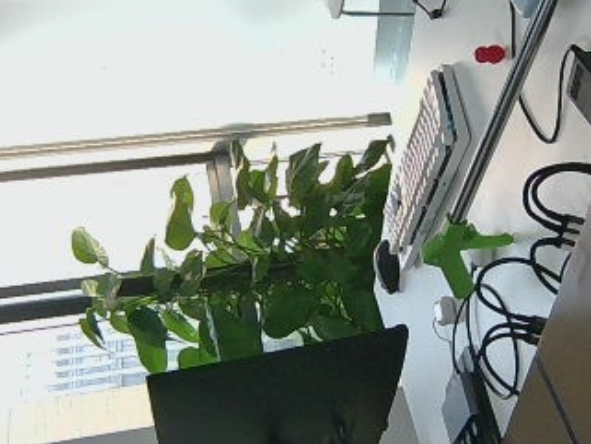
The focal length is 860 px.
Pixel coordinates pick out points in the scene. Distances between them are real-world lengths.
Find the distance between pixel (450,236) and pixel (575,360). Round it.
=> 29 centimetres.
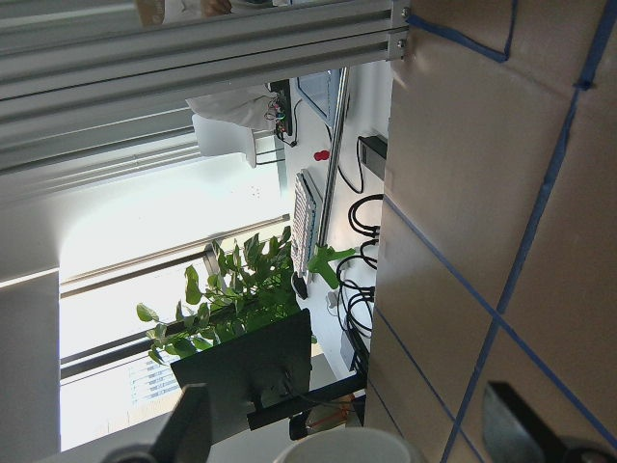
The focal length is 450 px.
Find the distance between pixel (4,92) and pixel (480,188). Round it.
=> 42 centimetres.
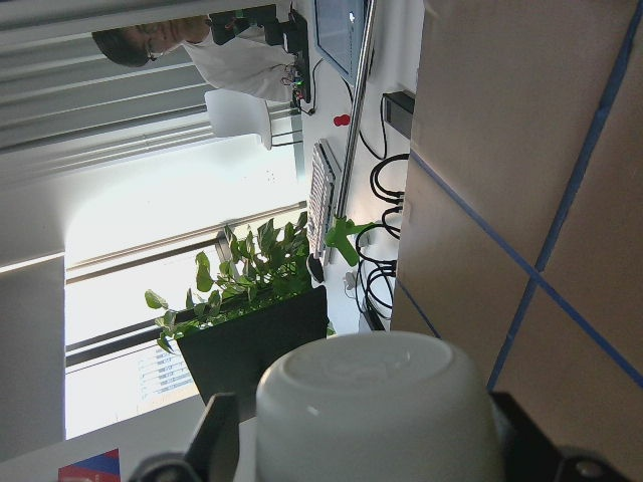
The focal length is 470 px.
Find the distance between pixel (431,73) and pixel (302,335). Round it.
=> 70 centimetres.
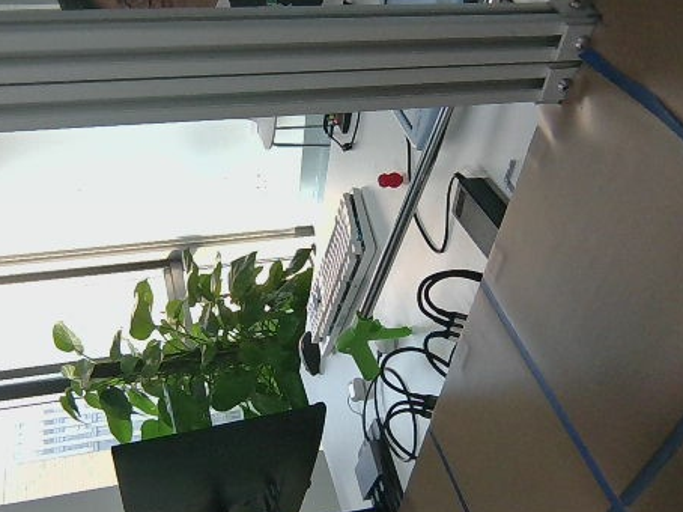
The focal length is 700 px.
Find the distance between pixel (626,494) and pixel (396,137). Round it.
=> 65 centimetres.
